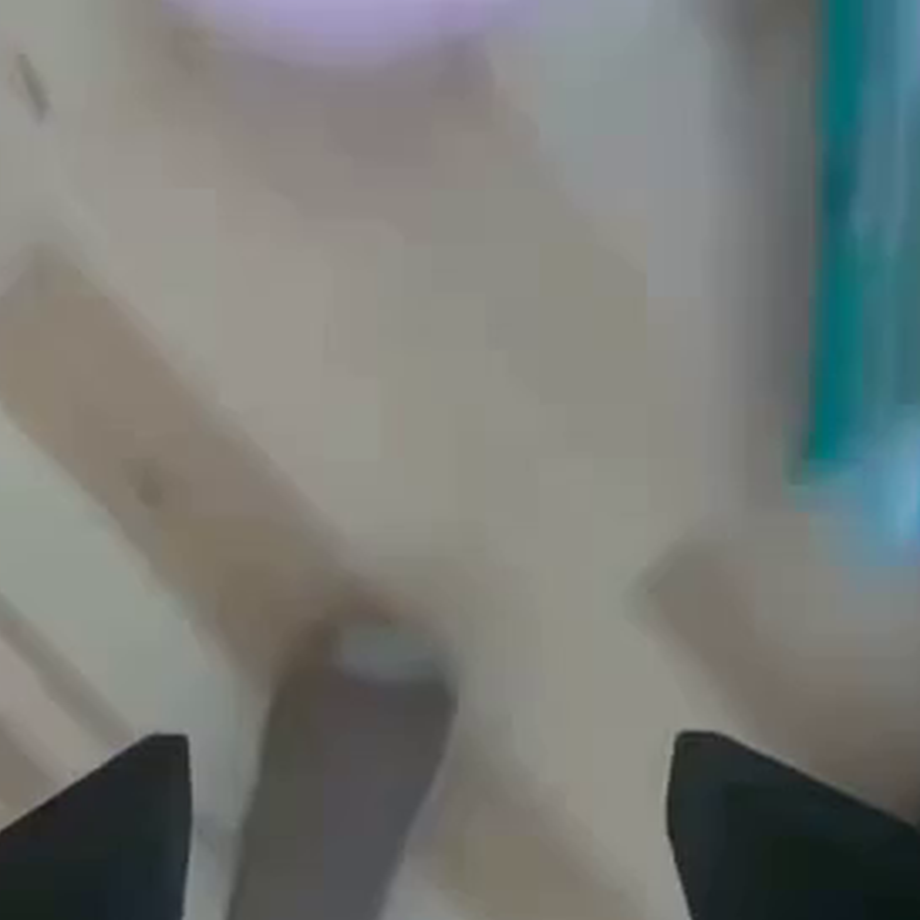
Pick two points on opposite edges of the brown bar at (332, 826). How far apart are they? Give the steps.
True span: about 4.1 cm
Opposite edges: (251, 795), (402, 853)
Span in pixels = sqrt((402 - 251)^2 + (853 - 795)^2) = 162 px
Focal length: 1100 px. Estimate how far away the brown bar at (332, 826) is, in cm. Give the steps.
Distance = focal length * true span / span in pixels = 1100 * 4.1 / 162 = 27.8 cm
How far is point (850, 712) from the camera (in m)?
0.282
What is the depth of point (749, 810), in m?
0.088
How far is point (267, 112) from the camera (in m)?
0.240
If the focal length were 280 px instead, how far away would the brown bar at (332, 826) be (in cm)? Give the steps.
Distance = focal length * true span / span in pixels = 280 * 4.1 / 162 = 7.1 cm
